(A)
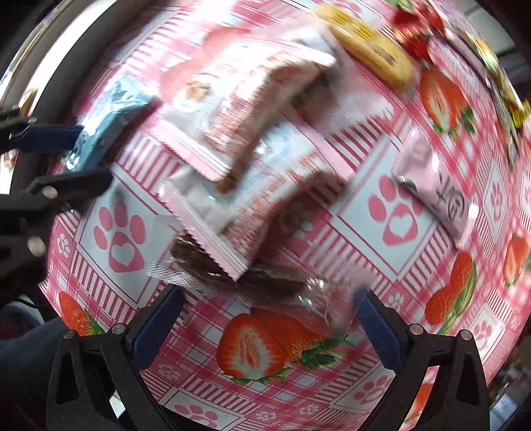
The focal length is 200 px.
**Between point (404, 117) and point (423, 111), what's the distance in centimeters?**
About 3.7 centimetres

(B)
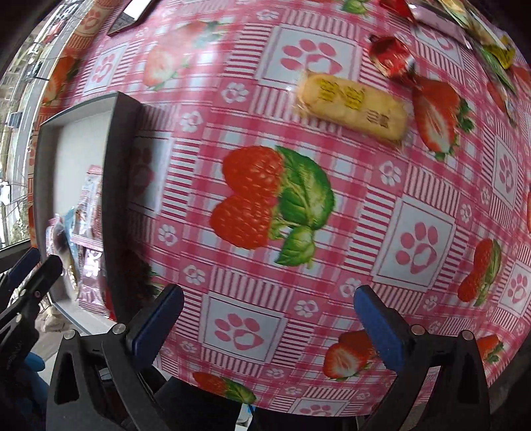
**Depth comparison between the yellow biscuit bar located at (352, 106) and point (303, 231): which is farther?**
Point (303, 231)

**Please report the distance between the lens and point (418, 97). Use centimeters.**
About 9.8 centimetres

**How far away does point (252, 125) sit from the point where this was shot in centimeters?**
About 11.9 centimetres

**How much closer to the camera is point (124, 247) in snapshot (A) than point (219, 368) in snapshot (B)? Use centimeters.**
2.6 centimetres

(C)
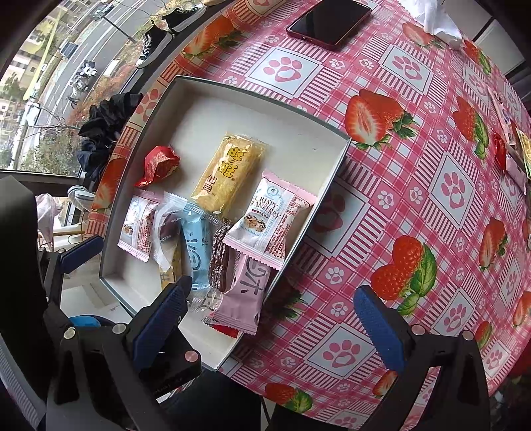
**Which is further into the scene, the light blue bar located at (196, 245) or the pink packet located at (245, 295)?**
The light blue bar

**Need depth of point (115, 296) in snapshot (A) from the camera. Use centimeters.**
About 14.8 centimetres

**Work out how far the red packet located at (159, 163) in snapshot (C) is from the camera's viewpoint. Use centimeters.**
About 18.2 centimetres

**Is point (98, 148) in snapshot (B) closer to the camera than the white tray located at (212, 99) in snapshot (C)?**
Yep

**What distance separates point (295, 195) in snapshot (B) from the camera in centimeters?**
About 12.6 centimetres

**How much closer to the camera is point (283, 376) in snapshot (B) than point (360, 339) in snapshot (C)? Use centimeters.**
3.4 centimetres

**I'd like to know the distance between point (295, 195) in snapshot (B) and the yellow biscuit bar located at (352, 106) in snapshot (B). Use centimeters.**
About 6.6 centimetres

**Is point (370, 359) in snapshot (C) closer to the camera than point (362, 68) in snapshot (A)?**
Nope

